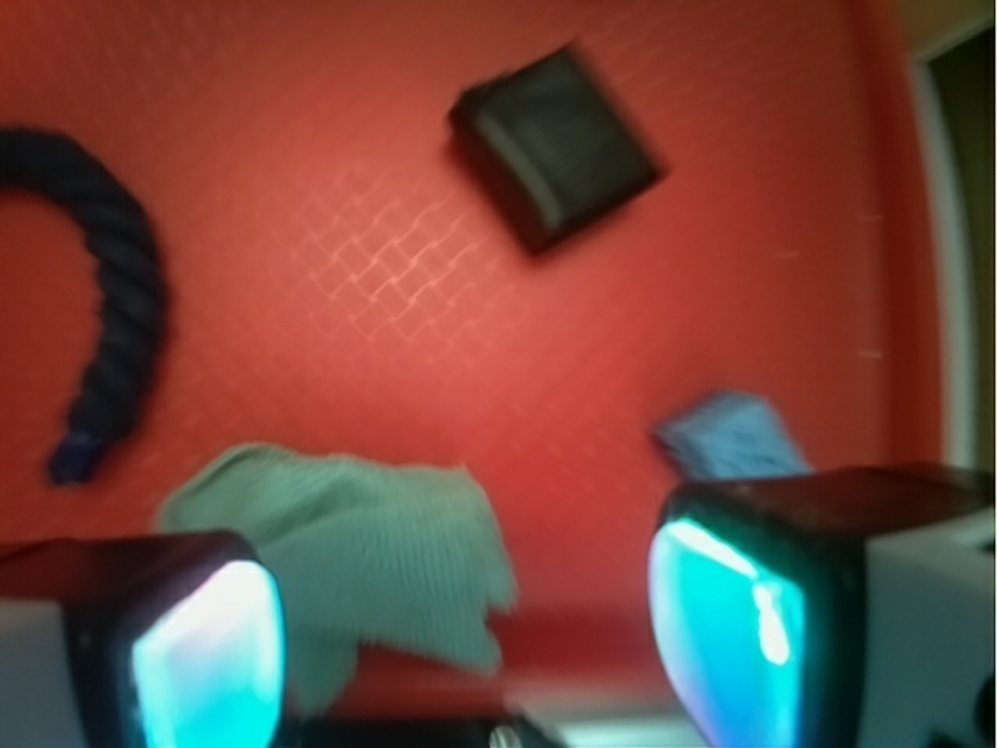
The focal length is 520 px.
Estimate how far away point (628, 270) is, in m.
0.162
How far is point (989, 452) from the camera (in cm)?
18.4
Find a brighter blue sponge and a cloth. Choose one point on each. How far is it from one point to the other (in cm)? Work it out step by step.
Brighter blue sponge: at (732, 440), depth ≈ 14.6 cm
Cloth: at (390, 557), depth ≈ 12.0 cm
Gap across the image ≈ 9.7 cm
Depth gap = 14.6 − 12.0 = 2.6 cm
Straight-line distance = √(gap across the image² + depth gap²) = √(9.7² + 2.6²) = 10.0 cm
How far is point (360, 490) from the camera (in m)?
0.122
